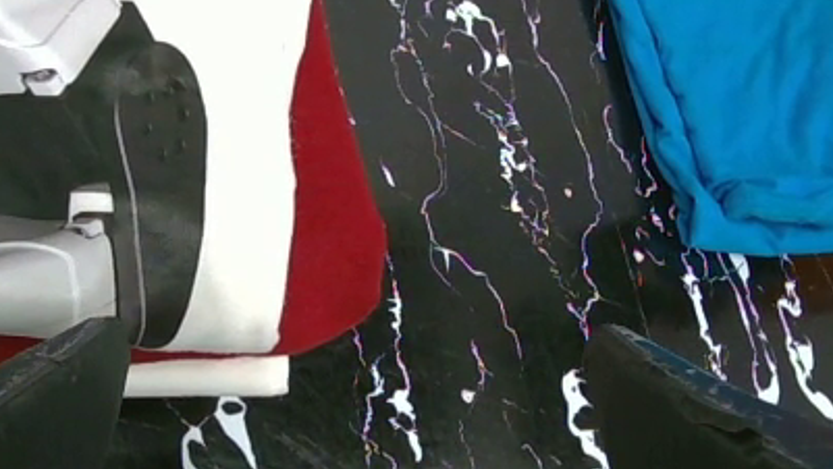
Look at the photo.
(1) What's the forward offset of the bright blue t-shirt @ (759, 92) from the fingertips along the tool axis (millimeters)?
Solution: 281
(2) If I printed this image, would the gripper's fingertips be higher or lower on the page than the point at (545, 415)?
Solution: Higher
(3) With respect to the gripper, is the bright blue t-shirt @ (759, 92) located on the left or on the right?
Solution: right
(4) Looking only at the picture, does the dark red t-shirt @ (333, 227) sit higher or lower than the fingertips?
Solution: Higher
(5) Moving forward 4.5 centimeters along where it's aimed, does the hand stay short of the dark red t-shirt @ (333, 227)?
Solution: Yes
